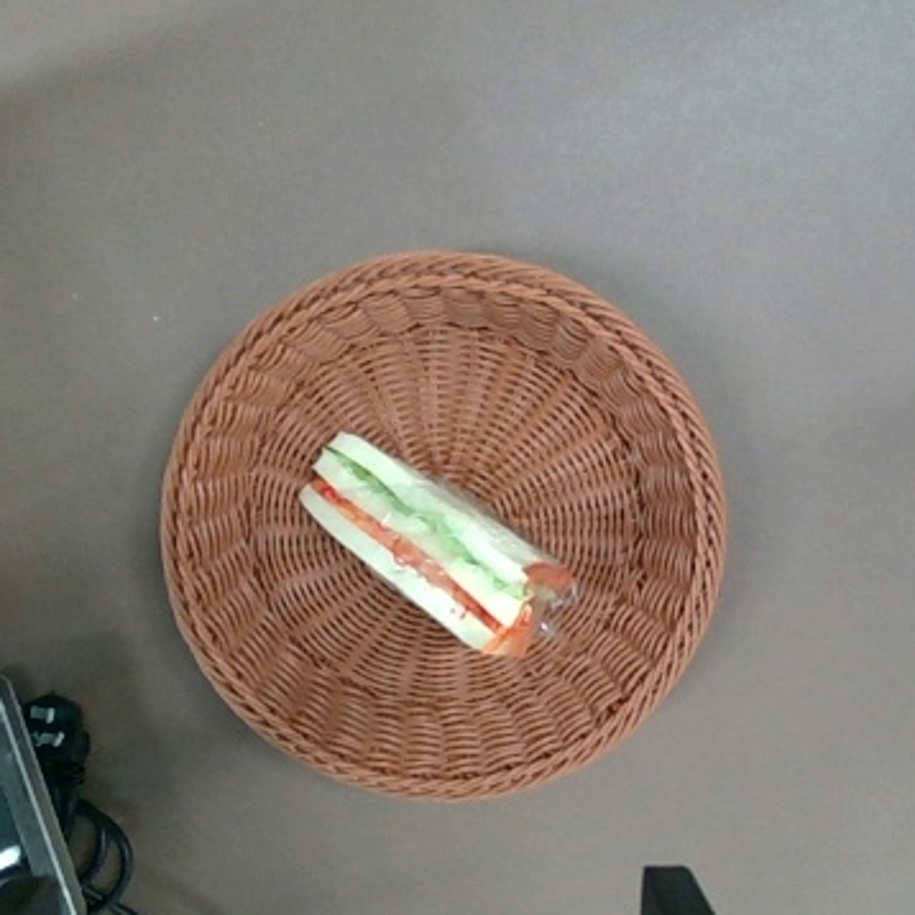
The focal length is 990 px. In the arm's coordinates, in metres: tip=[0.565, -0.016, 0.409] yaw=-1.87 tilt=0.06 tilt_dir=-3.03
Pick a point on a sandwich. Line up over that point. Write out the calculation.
Sandwich: at (435, 548)
Where the gripper would land: (441, 513)
Offset right in the picture ≈ -0.003 m
Offset up in the picture ≈ -0.015 m
Picture right, in the arm's axes = (cos(yaw), sin(yaw)) = (cos(-1.87), sin(-1.87)) = (-0.295, -0.956)
Picture up, in the arm's axes = (-sin(yaw), cos(yaw)) = (0.956, -0.295)
Move = offset right × picture right + offset up × picture up = -0.003 × (-0.295, -0.956) + (-0.015) × (0.956, -0.295) = (-0.013, 0.007) m
New position = tip + move = (0.565, -0.016) + (-0.013, 0.007) = (0.552, -0.009) m
Distance to move = √((-0.013)² + 0.007²) = 0.015 m
Lined up before moving (within 0.02 m)? 0.015 < 0.02, so yes
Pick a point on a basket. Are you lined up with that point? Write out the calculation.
Basket: at (254, 645)
Where the gripper would land: (441, 513)
Offset right in the picture ≈ -0.105 m
Offset up in the picture ≈ -0.083 m
Picture right, in the arm's axes = (cos(yaw), sin(yaw)) = (cos(-1.87), sin(-1.87)) = (-0.295, -0.956)
Picture up, in the arm's axes = (-sin(yaw), cos(yaw)) = (0.956, -0.295)
Move = offset right × picture right + offset up × picture up = -0.105 × (-0.295, -0.956) + (-0.083) × (0.956, -0.295) = (-0.048, 0.125) m
New position = tip + move = (0.565, -0.016) + (-0.048, 0.125) = (0.517, 0.109) m
Distance to move = √((-0.048)² + 0.125²) = 0.134 m
Lined up (within 0.02 m)? 0.134 ≥ 0.02, so no
